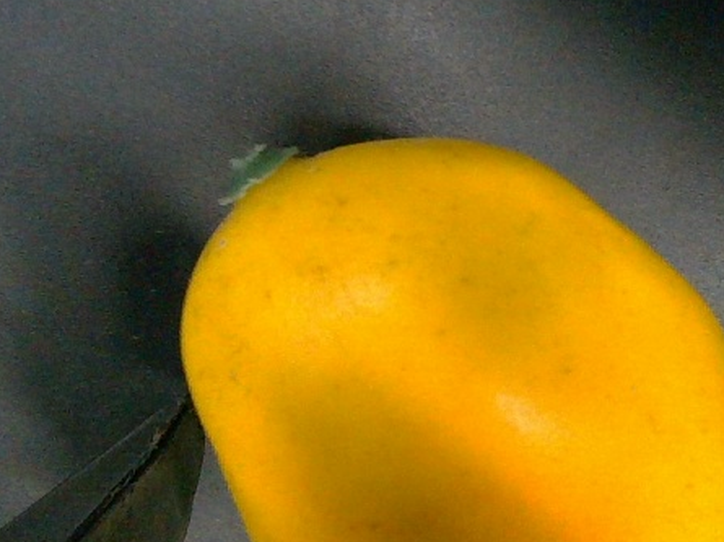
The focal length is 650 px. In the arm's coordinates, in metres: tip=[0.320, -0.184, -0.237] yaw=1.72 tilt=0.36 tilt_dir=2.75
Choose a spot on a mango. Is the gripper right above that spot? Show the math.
Mango: at (482, 402)
Spot straight below the gripper: (453, 409)
Offset right in the image ~ -0.006 m (measured parallel to the ground, though from here the point appears right of the landing spot)
Offset up in the image ~ 0.015 m
Image right, in the arm's axes = (cos(yaw), sin(yaw)) = (cos(1.72), sin(1.72)) = (-0.149, 0.989)
Image up, in the arm's axes = (-sin(yaw), cos(yaw)) = (-0.989, -0.149)
Move = offset right * image right + offset up * image up = -0.006 * (-0.149, 0.989) + 0.015 * (-0.989, -0.149) = (-0.014, -0.008) m
Goal = tip + move = (0.320, -0.184) + (-0.014, -0.008) = (0.306, -0.192) m
Length of the move = sqrt((-0.014)**2 + (-0.008)**2) = 0.016 m
Lined up (within 0.02 m)? 0.016 < 0.02, so yes
